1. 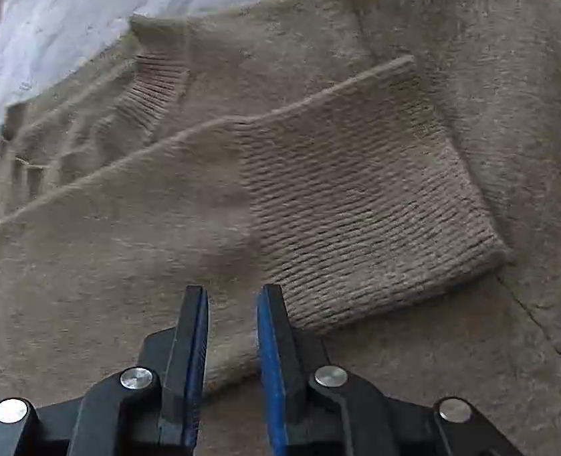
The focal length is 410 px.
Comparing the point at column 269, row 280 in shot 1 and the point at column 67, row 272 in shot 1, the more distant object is the point at column 67, row 272 in shot 1.
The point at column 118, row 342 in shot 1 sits 156mm from the camera.
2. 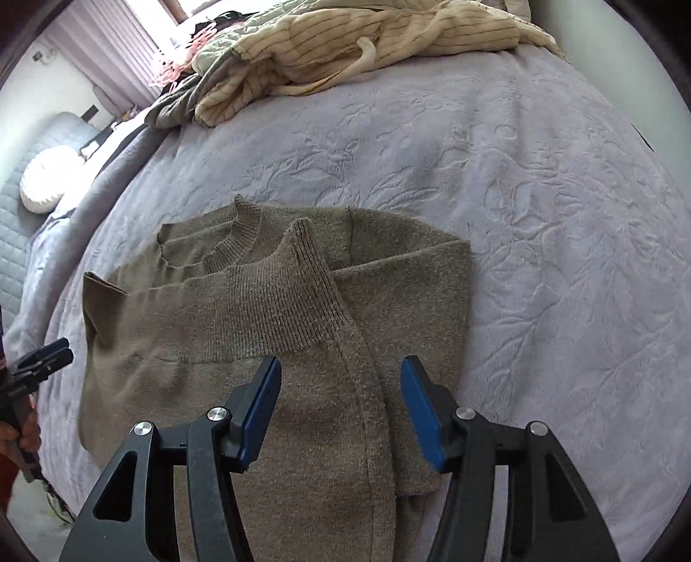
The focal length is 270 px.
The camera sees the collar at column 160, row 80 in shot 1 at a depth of 182mm.
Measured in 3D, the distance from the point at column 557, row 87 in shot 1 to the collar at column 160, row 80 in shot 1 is 170mm.
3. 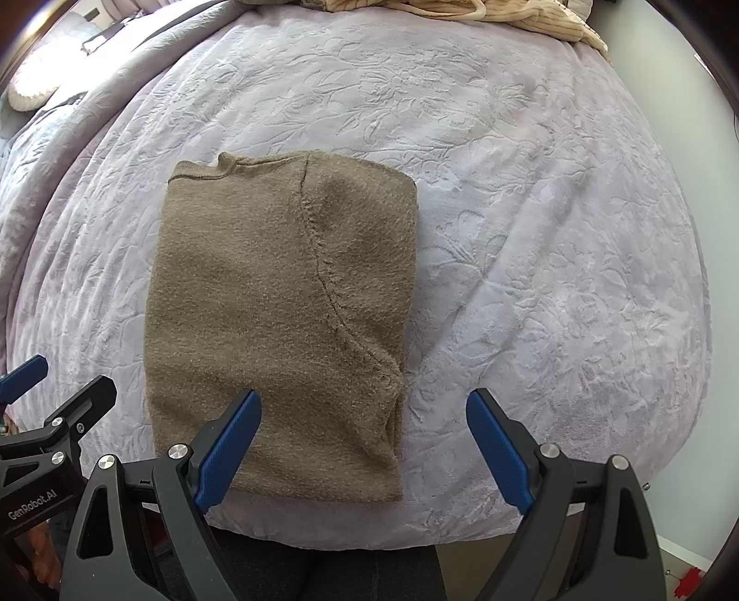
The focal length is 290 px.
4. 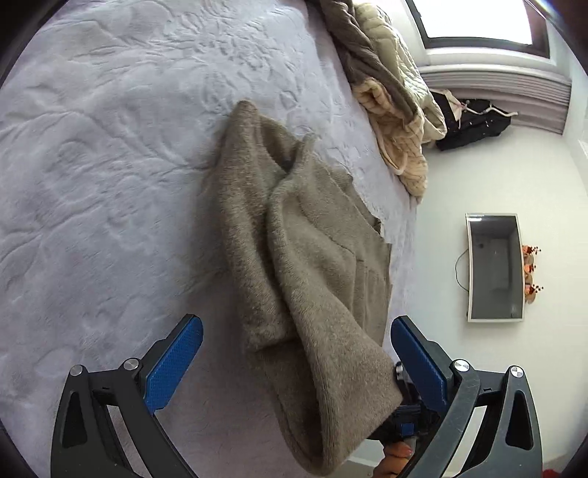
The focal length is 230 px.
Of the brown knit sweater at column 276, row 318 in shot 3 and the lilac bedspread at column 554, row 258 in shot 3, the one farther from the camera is the lilac bedspread.
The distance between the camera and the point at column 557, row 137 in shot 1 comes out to 110mm.
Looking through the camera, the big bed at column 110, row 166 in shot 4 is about 86mm away.
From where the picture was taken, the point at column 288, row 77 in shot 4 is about 199mm away.
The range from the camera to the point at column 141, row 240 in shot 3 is 230mm.
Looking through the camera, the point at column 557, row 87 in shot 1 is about 112mm away.
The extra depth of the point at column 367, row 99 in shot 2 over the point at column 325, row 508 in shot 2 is 133mm.
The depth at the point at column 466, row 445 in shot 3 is 188mm.
